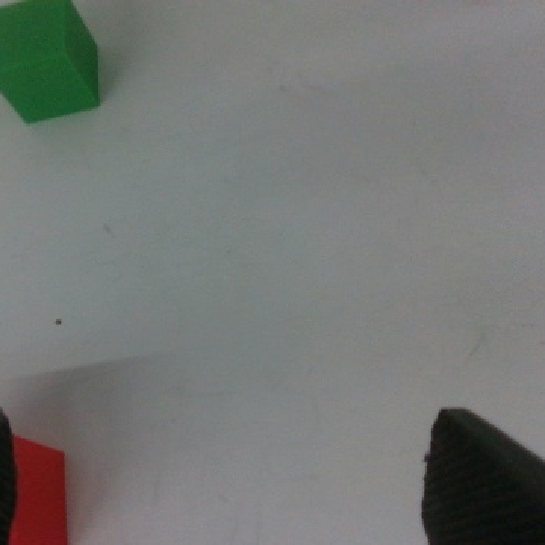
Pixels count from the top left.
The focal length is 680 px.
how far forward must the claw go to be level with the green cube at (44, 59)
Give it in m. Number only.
0.31
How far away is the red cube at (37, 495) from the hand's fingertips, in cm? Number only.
21
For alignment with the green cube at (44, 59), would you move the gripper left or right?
left
